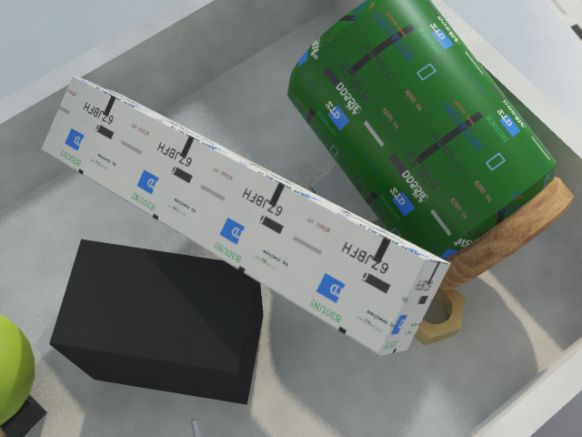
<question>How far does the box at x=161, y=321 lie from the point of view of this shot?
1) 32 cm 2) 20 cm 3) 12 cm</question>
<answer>1</answer>
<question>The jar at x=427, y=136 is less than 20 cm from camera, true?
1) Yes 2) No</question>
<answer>2</answer>
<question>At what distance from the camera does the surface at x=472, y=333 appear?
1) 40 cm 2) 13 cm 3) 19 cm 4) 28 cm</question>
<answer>1</answer>
